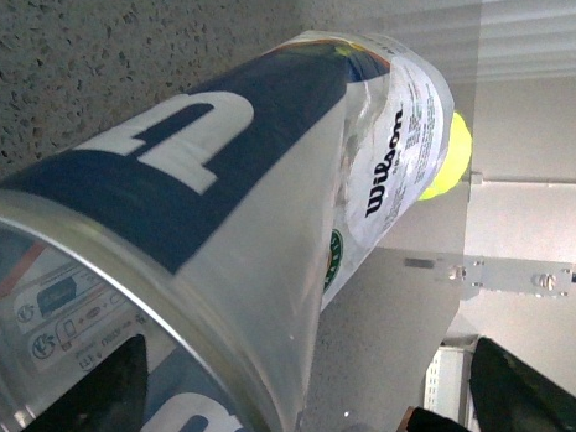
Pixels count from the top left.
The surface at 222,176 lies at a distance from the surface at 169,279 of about one inch.
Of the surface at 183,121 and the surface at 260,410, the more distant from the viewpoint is the surface at 183,121.
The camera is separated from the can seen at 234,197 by three inches.
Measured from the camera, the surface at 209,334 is two inches away.
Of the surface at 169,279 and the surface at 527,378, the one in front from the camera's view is the surface at 169,279.
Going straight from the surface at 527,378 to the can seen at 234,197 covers two inches.
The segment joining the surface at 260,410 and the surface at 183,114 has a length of two inches.
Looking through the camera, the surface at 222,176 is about three inches away.
